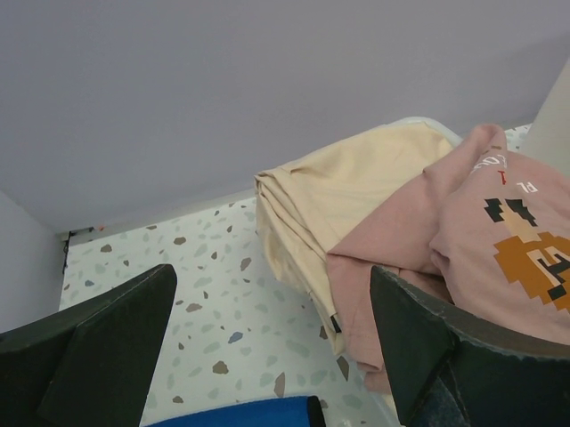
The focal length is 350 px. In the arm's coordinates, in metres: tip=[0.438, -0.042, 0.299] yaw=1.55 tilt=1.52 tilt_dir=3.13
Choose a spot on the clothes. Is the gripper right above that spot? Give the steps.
Clothes: at (419, 240)
Spot straight below the gripper: (314, 401)
Gap right in the picture ≈ 0.103 m
Gap up in the picture ≈ 0.094 m
Picture right, in the arm's axes = (cos(yaw), sin(yaw)) = (cos(1.55), sin(1.55)) = (0.021, 1.000)
Picture up, in the arm's axes = (-sin(yaw), cos(yaw)) = (-1.000, 0.021)
Move = gap right × picture right + gap up × picture up = 0.103 × (0.021, 1.000) + 0.094 × (-1.000, 0.021) = (-0.092, 0.105) m
Goal = tip + move = (0.438, -0.042) + (-0.092, 0.105) = (0.346, 0.063) m
Distance to move = √((-0.092)² + 0.105²) = 0.140 m
Lined up (within 0.02 m)? 0.140 ≥ 0.02, so no
